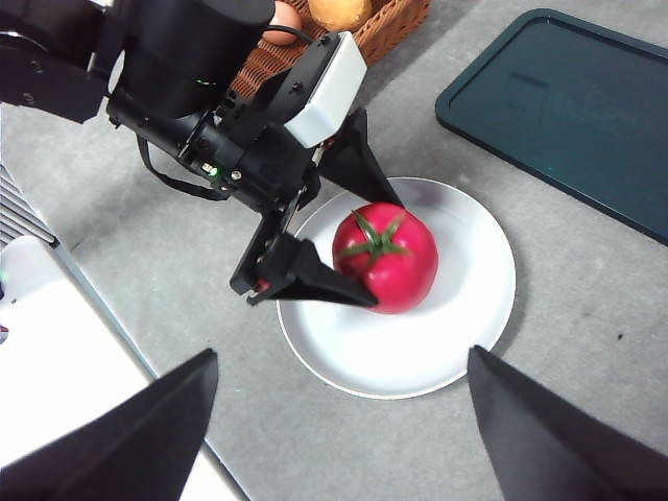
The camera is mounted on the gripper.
How wide must the gripper open to fit around the tomato, in inches?
3.0 inches

What's the distance to the plate from the camera position, in inches?
13.8 inches

What's the depth to the tomato, in inches?
12.1 inches

